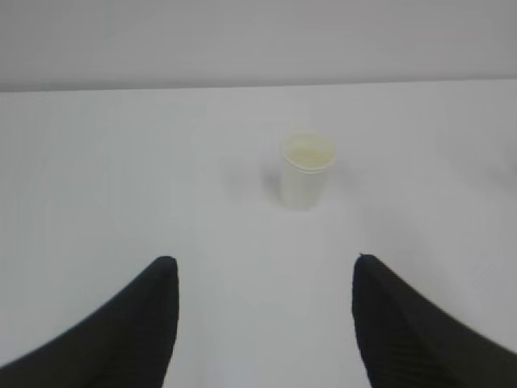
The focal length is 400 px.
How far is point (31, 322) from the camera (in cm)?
39.2
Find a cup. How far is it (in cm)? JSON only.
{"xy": [309, 153], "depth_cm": 50.5}
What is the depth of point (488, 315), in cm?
43.2
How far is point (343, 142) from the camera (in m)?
0.636
